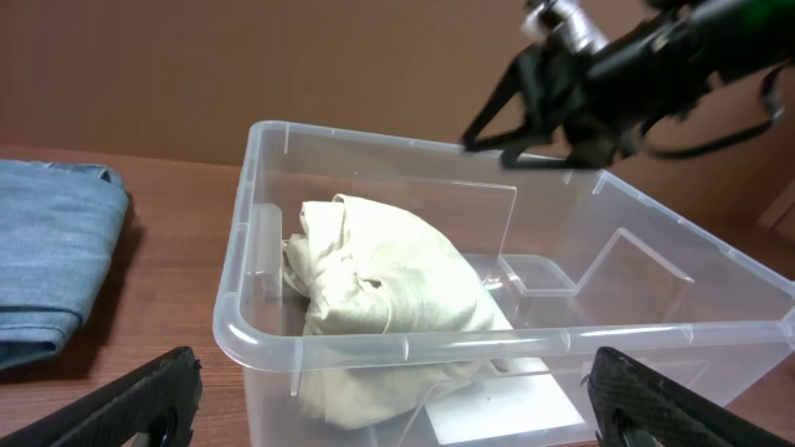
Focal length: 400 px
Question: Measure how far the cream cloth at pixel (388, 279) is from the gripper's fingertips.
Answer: 175 mm

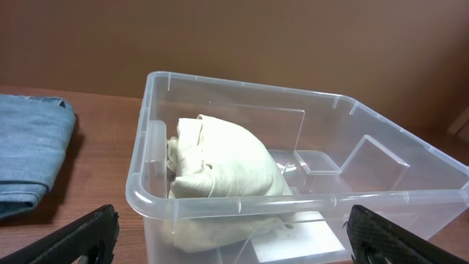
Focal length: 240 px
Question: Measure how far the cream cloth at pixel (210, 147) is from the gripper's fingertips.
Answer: 223 mm

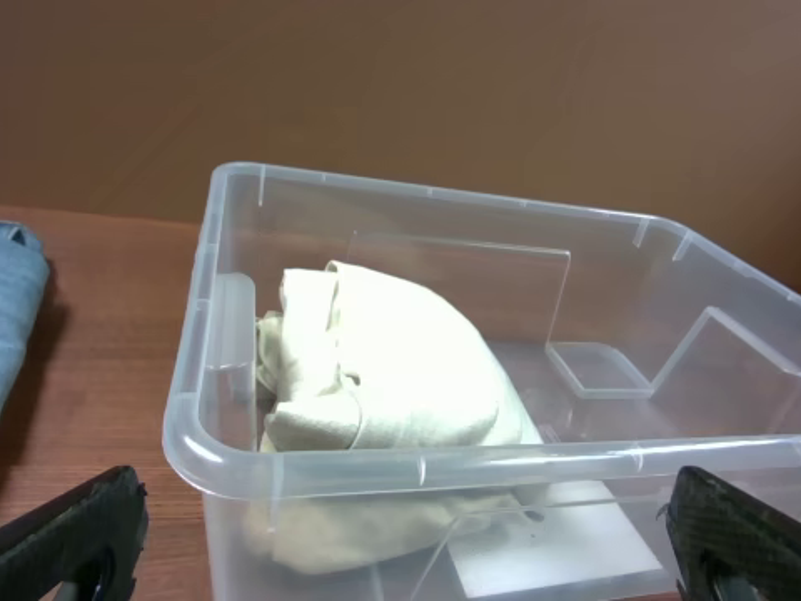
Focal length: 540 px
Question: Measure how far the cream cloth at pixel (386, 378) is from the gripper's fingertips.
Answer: 181 mm

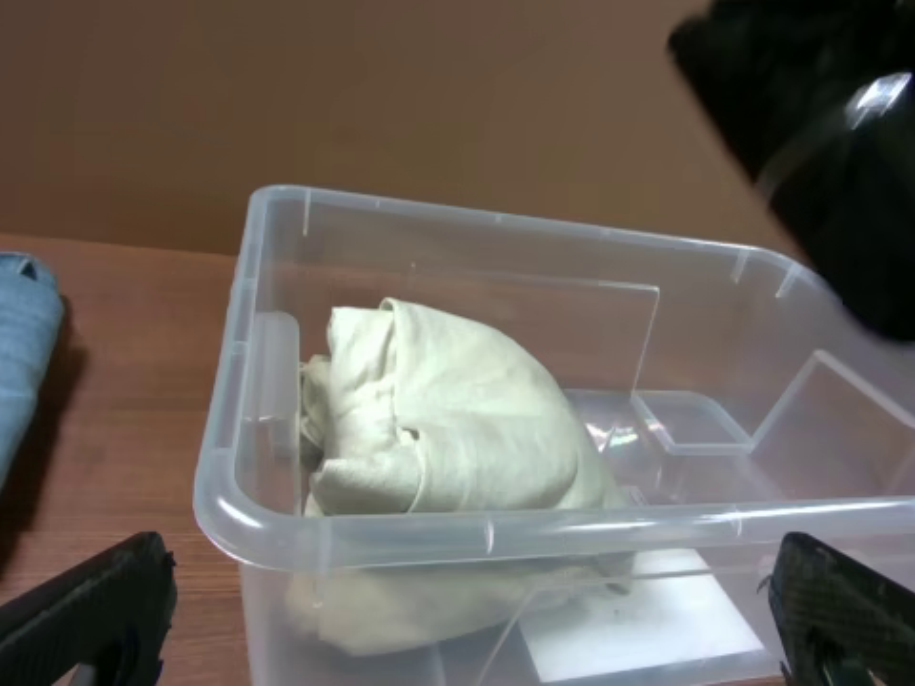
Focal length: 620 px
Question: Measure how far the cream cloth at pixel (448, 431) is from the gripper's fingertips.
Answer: 174 mm

